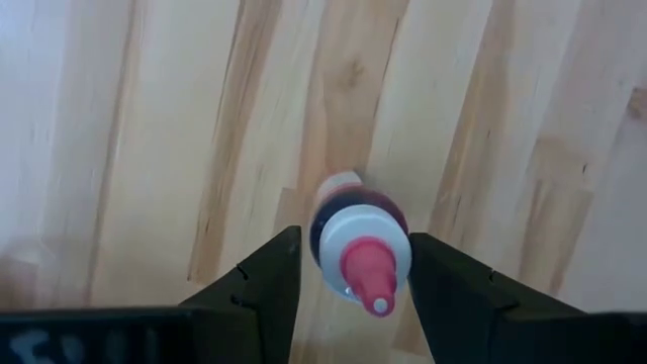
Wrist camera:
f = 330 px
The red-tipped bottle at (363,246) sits 8.9 centimeters from the camera.
